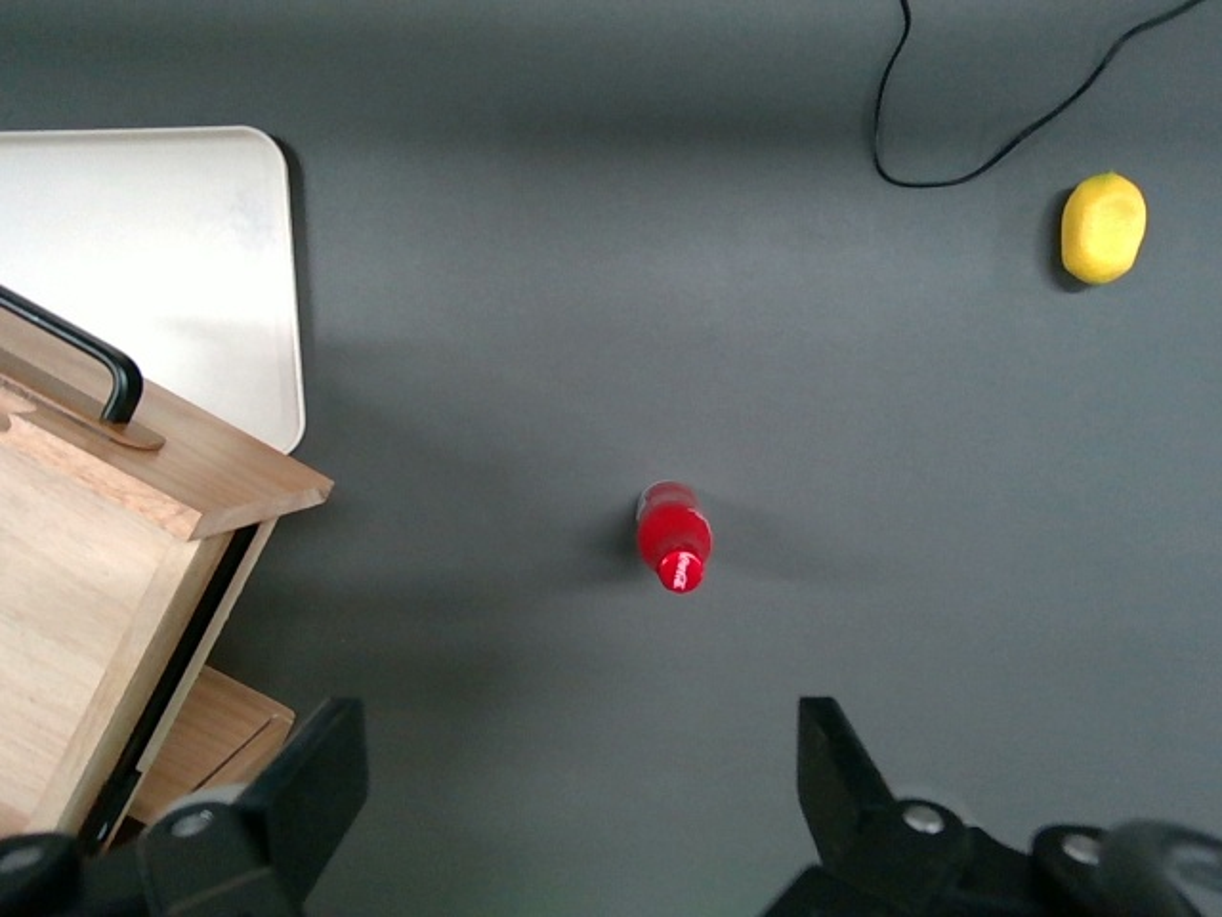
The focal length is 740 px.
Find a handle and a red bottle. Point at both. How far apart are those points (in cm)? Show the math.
Handle: at (125, 373), depth ≈ 35.0 cm
Red bottle: at (673, 526), depth ≈ 48.1 cm
Difference across the image ≈ 28.5 cm
Depth difference = 48.1 - 35.0 = 13.1 cm
Distance = sqrt(difference across the image^2 + depth difference^2) = sqrt(28.5^2 + 13.1^2) = 31.4 cm
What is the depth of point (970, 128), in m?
0.579
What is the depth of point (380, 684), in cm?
64.5
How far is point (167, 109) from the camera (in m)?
0.583
